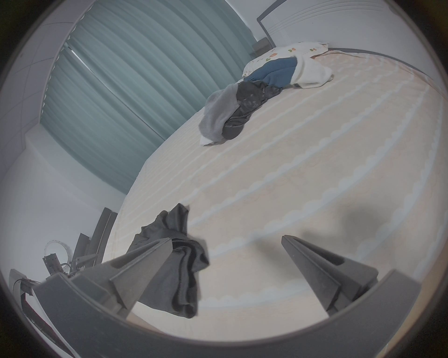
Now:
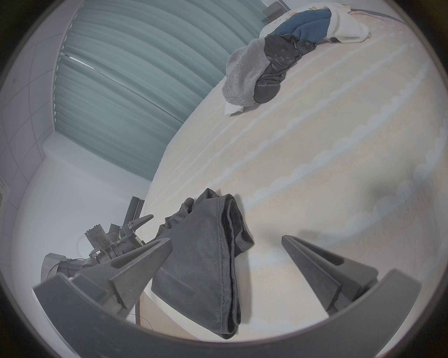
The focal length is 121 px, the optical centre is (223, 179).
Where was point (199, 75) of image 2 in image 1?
[185, 98]
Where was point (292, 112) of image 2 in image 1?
[244, 151]
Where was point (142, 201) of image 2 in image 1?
[114, 213]
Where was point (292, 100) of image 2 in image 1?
[247, 141]
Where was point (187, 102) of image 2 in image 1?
[171, 121]
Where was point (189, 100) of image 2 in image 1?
[173, 119]
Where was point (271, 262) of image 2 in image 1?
[218, 253]
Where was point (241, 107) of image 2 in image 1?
[211, 141]
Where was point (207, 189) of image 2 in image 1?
[178, 204]
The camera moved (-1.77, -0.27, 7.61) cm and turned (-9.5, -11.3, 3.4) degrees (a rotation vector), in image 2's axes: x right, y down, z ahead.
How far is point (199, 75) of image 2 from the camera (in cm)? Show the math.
Match in image 1: (185, 98)
Lens distortion: too large to triangulate
Estimated depth ≈ 105.6 cm
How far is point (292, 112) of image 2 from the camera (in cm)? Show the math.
Match in image 1: (244, 151)
Lens distortion: too large to triangulate
Estimated depth ≈ 16.7 cm
